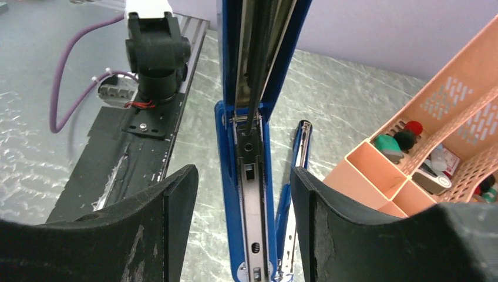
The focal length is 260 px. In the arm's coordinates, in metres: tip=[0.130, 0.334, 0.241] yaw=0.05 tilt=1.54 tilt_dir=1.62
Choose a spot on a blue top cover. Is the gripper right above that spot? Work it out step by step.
Blue top cover: at (258, 53)
Going straight down, the gripper lands at: (243, 171)
Offset right in the image ~ -0.009 m (measured in the arm's xy plane; from this camera angle, the point appears right of the landing spot)
Offset up in the image ~ 0.012 m
Image right, in the arm's axes = (cos(yaw), sin(yaw)) = (cos(0.05), sin(0.05)) = (0.999, 0.050)
Image up, in the arm's axes = (-sin(yaw), cos(yaw)) = (-0.050, 0.999)
Move = offset right * image right + offset up * image up = -0.009 * (0.999, 0.050) + 0.012 * (-0.050, 0.999) = (-0.010, 0.012) m
New position = tip + move = (0.130, 0.334) + (-0.010, 0.012) = (0.120, 0.346) m
Distance to move = sqrt((-0.010)**2 + 0.012**2) = 0.016 m
Lined up (within 0.02 m)? 0.016 < 0.02, so yes
